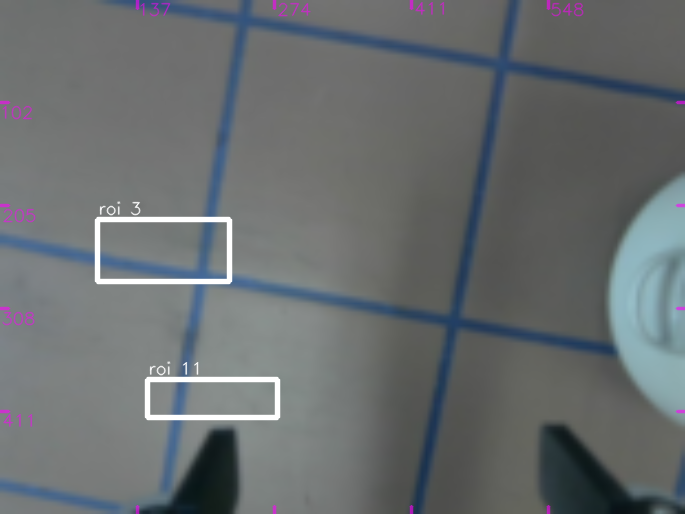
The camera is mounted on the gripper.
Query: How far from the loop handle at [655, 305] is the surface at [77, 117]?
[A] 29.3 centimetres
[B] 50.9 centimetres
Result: B
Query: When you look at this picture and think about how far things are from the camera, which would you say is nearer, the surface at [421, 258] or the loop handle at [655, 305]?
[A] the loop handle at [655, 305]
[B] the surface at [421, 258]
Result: A
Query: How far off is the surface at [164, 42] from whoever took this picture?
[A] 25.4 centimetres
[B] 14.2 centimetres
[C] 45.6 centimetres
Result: C
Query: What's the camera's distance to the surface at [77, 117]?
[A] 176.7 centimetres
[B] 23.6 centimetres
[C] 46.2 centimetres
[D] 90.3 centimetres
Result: C
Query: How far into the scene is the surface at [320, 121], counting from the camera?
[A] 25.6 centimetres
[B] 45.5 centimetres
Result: B
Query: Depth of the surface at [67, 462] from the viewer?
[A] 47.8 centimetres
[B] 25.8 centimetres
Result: A
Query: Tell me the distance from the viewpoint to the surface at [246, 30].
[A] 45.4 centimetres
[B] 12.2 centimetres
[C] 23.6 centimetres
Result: A
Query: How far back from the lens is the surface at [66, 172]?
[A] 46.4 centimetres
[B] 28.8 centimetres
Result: A
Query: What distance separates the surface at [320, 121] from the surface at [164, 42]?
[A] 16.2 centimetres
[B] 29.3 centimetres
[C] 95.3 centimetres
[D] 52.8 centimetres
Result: A
